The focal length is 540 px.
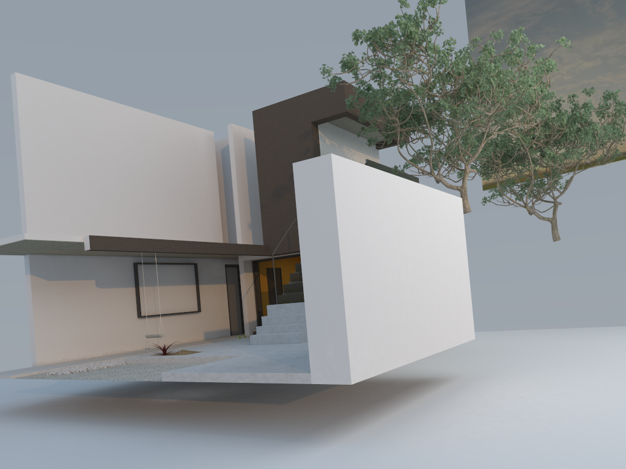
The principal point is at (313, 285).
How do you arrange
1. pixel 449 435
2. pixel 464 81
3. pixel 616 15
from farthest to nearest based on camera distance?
pixel 616 15 > pixel 464 81 > pixel 449 435

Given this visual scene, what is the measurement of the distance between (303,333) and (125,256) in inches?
198

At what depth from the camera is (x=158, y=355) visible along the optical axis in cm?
1016

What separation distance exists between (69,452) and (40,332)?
5102 millimetres

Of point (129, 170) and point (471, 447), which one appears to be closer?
point (471, 447)

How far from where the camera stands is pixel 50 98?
11208 mm

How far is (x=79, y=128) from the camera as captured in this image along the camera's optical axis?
462 inches

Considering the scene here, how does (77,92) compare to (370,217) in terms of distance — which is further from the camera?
(77,92)

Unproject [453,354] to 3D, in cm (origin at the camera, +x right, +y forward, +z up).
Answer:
(320, 1226, -157)

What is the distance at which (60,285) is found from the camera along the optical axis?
1103cm

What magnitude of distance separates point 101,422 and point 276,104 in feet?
29.1

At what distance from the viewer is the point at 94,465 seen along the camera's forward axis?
18.5 feet

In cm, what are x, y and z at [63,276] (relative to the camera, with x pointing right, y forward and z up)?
(-514, 1110, 19)

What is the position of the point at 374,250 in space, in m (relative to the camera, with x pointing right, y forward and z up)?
(0.70, 6.13, 0.40)

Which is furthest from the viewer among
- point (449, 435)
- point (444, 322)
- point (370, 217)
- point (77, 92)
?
point (77, 92)

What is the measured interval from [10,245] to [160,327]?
4.51 m

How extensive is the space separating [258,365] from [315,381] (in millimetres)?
1358

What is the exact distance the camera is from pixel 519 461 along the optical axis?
4596mm

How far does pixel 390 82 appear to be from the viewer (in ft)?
39.7

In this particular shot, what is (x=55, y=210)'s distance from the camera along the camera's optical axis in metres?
11.1

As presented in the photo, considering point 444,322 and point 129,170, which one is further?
point 129,170

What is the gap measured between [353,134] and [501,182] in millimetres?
10194

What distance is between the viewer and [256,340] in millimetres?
10312
